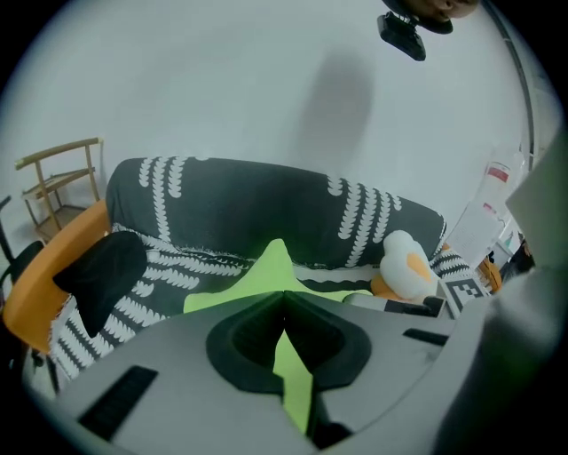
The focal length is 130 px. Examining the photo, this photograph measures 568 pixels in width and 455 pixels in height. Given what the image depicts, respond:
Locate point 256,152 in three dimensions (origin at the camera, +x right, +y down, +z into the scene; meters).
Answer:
(-0.073, -0.203, 0.355)

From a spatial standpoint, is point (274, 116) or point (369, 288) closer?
point (274, 116)

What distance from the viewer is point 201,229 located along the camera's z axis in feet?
1.221

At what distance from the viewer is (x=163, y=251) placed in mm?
376

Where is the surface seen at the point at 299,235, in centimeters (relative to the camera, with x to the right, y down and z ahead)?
(5.0, 3.6, 39.7)

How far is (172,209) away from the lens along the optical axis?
342 mm

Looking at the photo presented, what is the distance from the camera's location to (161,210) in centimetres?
33.8

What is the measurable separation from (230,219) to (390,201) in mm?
524

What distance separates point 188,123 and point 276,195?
346 millimetres

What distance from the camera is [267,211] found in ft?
1.205

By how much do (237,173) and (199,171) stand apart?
110 mm

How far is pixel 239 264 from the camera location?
402 millimetres

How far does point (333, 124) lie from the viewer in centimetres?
31.7

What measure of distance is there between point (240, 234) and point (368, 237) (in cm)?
41.4

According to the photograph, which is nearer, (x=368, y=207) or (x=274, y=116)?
(x=274, y=116)

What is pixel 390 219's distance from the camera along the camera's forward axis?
0.397 metres

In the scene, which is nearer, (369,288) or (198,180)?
(198,180)

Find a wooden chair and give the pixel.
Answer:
(58, 182)
